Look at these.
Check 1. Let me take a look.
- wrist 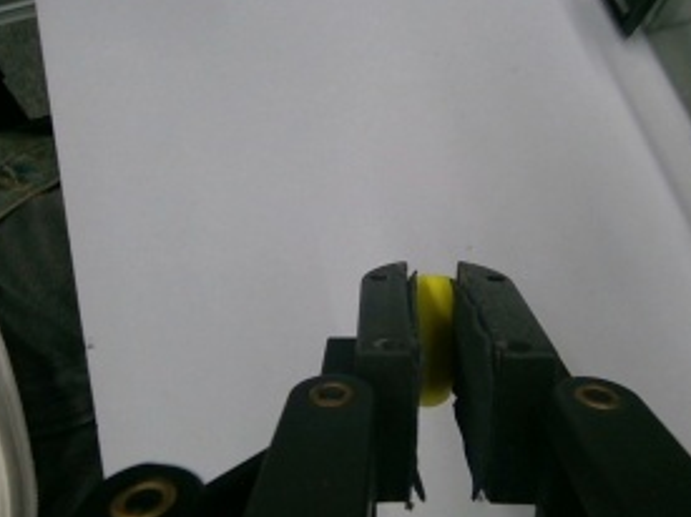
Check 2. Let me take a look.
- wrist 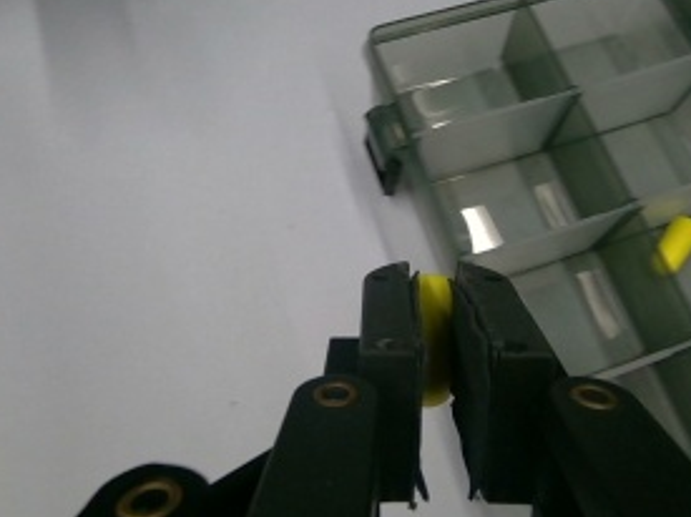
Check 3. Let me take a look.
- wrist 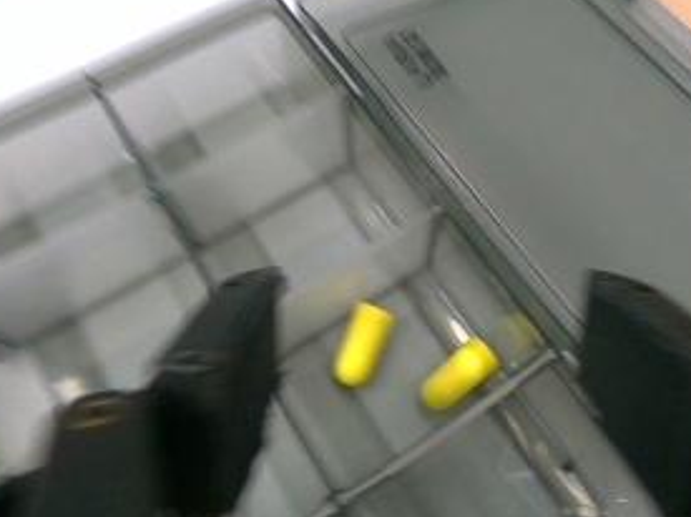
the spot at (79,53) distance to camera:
23.0 centimetres
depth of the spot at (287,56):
20.4 centimetres
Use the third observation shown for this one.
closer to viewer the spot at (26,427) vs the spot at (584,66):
the spot at (26,427)
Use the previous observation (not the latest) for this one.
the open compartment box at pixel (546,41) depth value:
20.5 centimetres
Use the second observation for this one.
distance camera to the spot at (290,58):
25.7 centimetres
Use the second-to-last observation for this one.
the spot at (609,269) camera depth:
20.9 centimetres
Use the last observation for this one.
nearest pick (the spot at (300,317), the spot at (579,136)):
the spot at (300,317)
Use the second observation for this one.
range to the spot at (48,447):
20.4 centimetres
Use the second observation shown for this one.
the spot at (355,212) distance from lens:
22.9 centimetres
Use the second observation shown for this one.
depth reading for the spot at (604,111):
21.6 centimetres
